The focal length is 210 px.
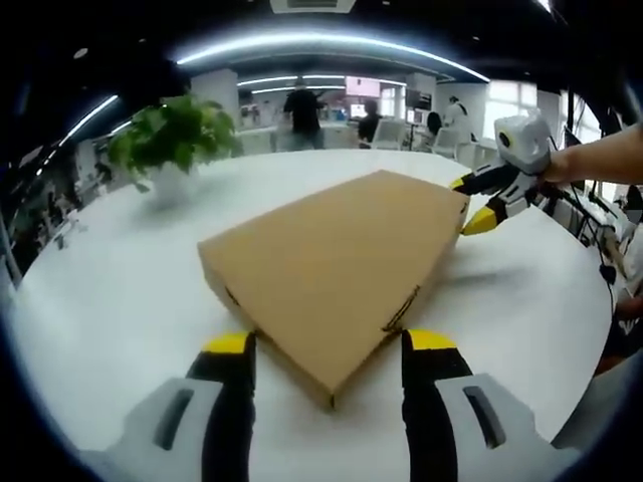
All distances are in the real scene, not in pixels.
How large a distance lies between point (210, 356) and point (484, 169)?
0.369m

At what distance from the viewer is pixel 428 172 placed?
0.684 meters

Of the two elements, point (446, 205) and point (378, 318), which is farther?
point (446, 205)

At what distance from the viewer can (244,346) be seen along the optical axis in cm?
9.0

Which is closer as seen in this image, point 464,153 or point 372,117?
point 372,117

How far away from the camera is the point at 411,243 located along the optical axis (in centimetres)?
14.9

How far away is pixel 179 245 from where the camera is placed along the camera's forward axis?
309 mm

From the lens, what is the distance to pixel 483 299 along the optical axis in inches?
8.15

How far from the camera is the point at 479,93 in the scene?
330.8 centimetres

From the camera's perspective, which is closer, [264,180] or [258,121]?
[264,180]

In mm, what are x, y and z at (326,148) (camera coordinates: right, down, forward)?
(-44, -1295, 2824)

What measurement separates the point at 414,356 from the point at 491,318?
18.8 cm

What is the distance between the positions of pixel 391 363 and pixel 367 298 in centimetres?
9.9

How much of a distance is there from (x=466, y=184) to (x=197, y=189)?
691 mm

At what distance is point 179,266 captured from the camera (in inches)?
10.38

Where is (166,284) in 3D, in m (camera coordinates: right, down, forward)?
(-0.229, 0.064, 0.229)

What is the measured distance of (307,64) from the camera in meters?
4.009

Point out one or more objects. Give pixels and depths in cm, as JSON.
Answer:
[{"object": "closed shoe box", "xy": [337, 266], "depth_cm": 12.8}]
